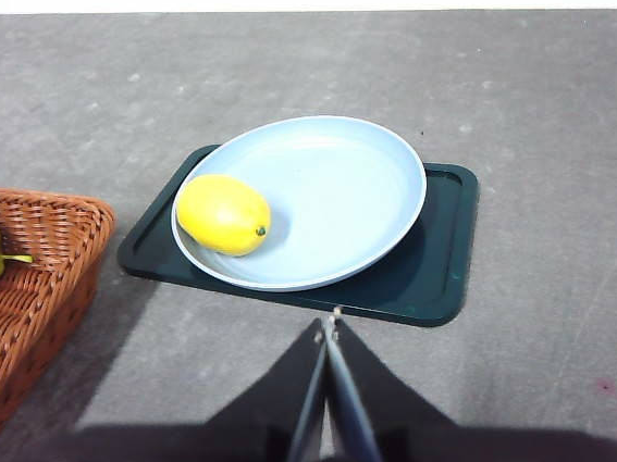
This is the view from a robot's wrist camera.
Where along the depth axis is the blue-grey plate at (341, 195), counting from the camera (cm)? Somewhere near 40.4 cm.
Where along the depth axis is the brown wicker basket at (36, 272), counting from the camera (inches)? Approximately 15.5 in.
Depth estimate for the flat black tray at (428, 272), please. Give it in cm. The depth is 34.3 cm.
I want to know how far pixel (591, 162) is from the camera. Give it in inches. Approximately 16.1 in.
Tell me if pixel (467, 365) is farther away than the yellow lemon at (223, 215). Nope.
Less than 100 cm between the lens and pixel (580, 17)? Yep.
